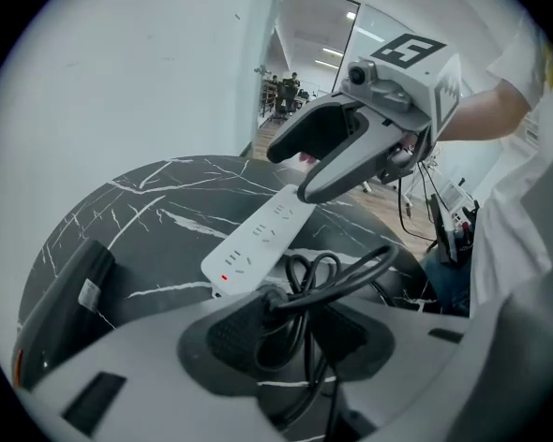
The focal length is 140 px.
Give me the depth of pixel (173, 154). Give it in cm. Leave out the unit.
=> 55.2
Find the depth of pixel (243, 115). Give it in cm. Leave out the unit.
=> 124.9
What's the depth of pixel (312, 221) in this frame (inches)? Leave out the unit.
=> 8.6
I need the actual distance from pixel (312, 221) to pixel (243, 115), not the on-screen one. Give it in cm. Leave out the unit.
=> 154.7
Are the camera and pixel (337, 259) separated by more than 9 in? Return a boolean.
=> False
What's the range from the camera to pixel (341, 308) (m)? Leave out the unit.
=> 0.060
